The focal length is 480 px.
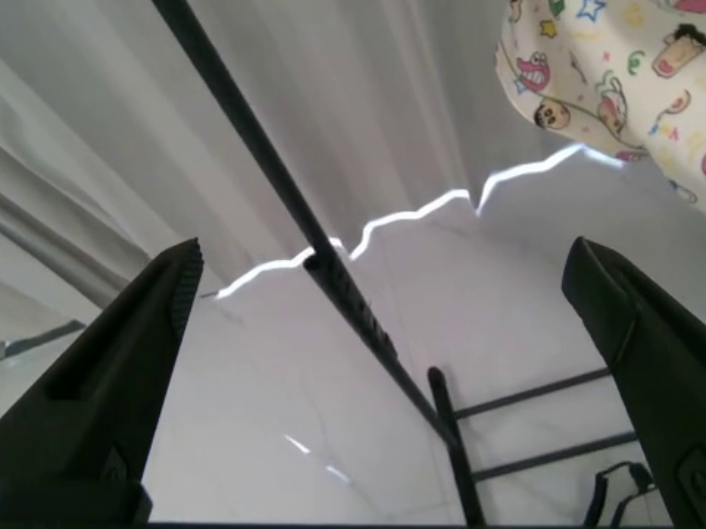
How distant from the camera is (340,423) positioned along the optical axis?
1.203 m

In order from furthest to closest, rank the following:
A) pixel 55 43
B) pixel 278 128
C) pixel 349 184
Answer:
1. pixel 349 184
2. pixel 278 128
3. pixel 55 43

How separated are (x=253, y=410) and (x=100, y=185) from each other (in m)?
0.731

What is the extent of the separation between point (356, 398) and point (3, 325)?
1303 millimetres

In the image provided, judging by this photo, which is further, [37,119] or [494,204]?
[494,204]

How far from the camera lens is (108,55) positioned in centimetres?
102.1

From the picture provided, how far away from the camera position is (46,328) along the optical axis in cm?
167.9

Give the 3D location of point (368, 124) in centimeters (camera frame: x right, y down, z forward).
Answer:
(4.3, -37.5, 127.9)

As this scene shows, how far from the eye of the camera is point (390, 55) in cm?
114.5

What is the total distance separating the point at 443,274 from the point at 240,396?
67.6cm

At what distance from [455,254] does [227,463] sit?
849 millimetres

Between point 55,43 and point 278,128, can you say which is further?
point 278,128

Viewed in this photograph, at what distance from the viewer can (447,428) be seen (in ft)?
3.230

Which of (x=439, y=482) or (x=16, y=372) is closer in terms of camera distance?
(x=439, y=482)

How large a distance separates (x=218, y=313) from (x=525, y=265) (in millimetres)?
958

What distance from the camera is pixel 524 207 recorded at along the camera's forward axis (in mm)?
1368

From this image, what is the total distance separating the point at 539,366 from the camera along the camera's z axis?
3.656 ft

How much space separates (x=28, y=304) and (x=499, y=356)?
150.8cm

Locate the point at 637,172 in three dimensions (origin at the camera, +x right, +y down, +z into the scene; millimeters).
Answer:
(779, -251, 1298)

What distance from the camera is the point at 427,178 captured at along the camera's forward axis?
4.788ft

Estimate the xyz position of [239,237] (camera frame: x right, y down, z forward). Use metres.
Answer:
(-0.364, -0.085, 1.524)

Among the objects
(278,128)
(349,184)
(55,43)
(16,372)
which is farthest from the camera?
(16,372)

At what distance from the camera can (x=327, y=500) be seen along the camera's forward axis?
1109 mm
